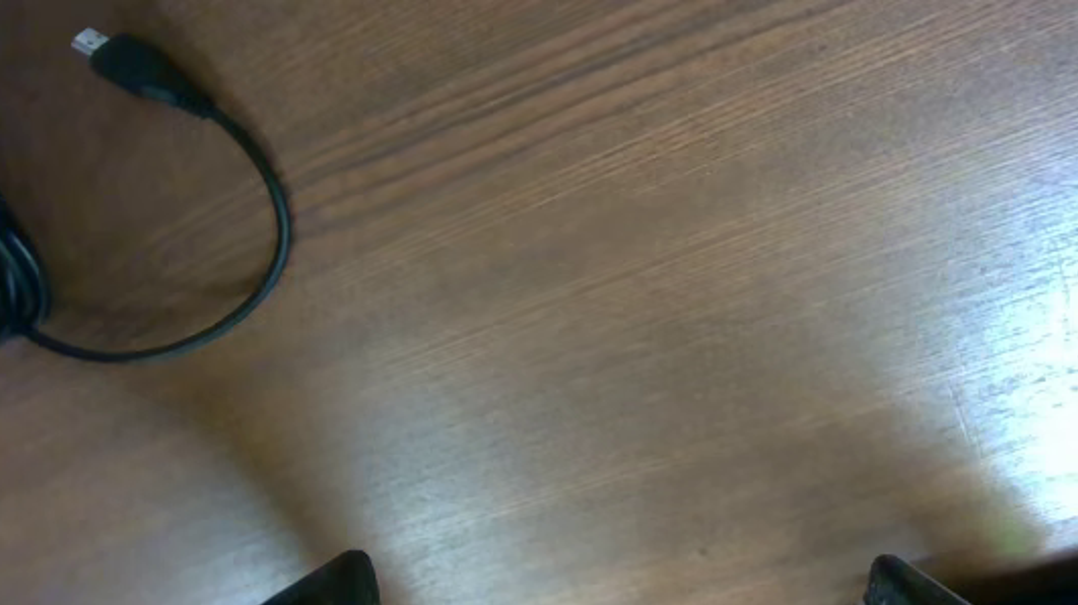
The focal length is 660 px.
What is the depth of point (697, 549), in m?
0.369
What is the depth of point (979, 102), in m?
0.268
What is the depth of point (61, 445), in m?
0.373
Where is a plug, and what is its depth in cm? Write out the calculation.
Location: (128, 61)
Endpoints: (77, 37), (213, 105)
Apparent span = √((213 - 77)² + (105 - 37)²) = 152 px
Physical span ≈ 6.4 cm
Depth = focal length × physical span / apparent span = 660 × 6.4 / 152 = 27.8 cm
